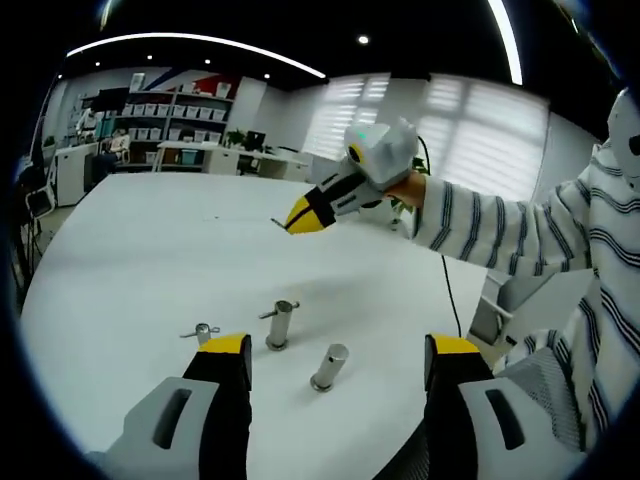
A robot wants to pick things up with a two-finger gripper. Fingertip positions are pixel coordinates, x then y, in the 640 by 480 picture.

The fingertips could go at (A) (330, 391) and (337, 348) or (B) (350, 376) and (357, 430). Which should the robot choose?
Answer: A

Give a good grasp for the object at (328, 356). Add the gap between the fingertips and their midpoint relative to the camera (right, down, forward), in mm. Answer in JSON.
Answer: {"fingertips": [[310, 358], [347, 377]], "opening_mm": 42, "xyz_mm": [-5, 124, 187]}

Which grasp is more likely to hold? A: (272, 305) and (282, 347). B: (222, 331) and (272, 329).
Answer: A

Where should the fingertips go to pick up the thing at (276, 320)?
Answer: [[248, 329], [295, 324]]

